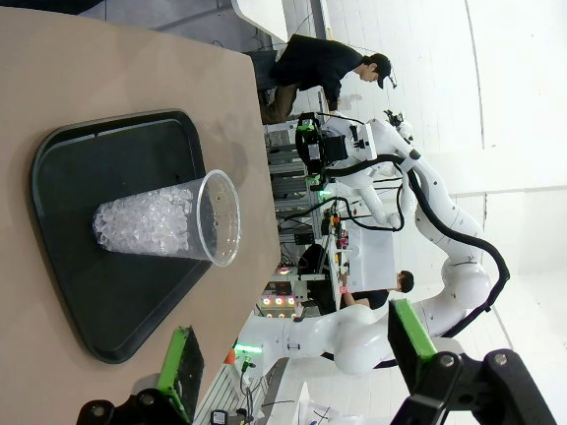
Pick the farther one: the spot at (452, 32) or the spot at (491, 228). The spot at (491, 228) is farther.
Length of the straight line joining the spot at (452, 32) and the spot at (227, 143), in m? Estimated: 3.76 metres.
What's the range from the camera to the spot at (538, 139), in m? The depth is 3.34 metres.
What's the as-the-crow-flies distance from the spot at (538, 139) to the spot at (491, 228), in m? About 1.25 metres, straight-line.
Find the real distance, not the image one, between the spot at (545, 42) and the spot at (13, 212). In m, please. Close to 4.71 metres.
